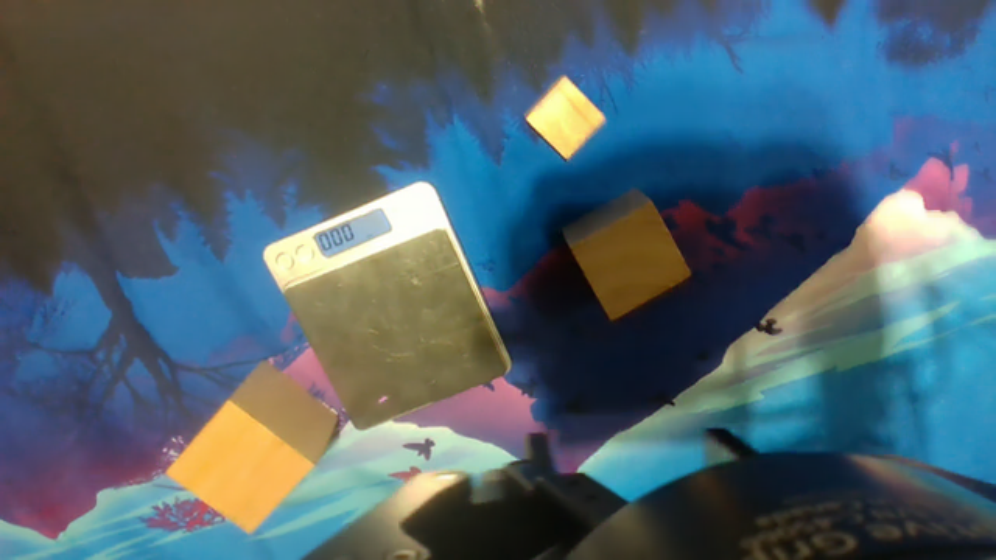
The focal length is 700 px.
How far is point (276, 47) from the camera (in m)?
0.379
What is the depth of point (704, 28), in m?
0.382
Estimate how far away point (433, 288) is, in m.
0.405
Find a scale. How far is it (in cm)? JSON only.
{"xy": [371, 273], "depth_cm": 40.2}
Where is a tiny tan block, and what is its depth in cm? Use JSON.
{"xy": [565, 117], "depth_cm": 36.4}
